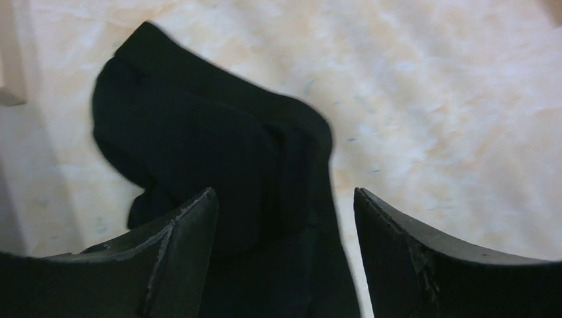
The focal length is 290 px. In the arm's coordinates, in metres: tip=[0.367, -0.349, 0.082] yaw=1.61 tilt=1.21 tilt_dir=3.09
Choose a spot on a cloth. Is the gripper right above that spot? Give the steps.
Cloth: pixel (195, 130)
Where the gripper would land: (267, 212)
Offset right in the picture ≈ -0.054 m
Offset up in the picture ≈ 0.054 m
Picture right, in the arm's axes = (cos(yaw), sin(yaw)) = (cos(1.61), sin(1.61)) = (-0.039, 0.999)
Picture up, in the arm's axes = (-sin(yaw), cos(yaw)) = (-0.999, -0.039)
Move = offset right · picture right + offset up · picture up = -0.054 · (-0.039, 0.999) + 0.054 · (-0.999, -0.039) = (-0.052, -0.056) m
New position = tip + move = (0.367, -0.349) + (-0.052, -0.056) = (0.315, -0.405) m
Distance to move = √((-0.052)² + (-0.056)²) = 0.076 m
Lined up (within 0.02 m)? 0.076 ≥ 0.02, so no
